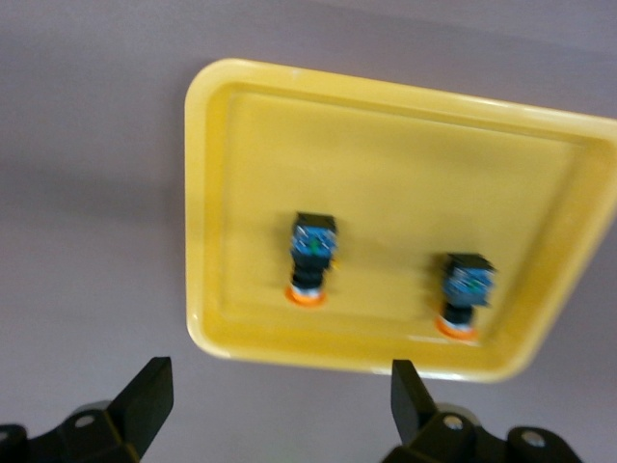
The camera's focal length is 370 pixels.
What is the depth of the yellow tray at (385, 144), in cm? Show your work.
Actual size ≈ 33.4 cm
Edge pixels: (185, 203), (595, 248)
Size in the image = √((595 − 185)² + (248 − 203)²) = 412 px
Distance = focal length × actual size ÷ size in the image = 370 × 33.4 ÷ 412 = 30.0 cm
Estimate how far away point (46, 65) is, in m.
0.268
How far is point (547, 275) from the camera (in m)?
0.333
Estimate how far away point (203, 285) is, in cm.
32.7
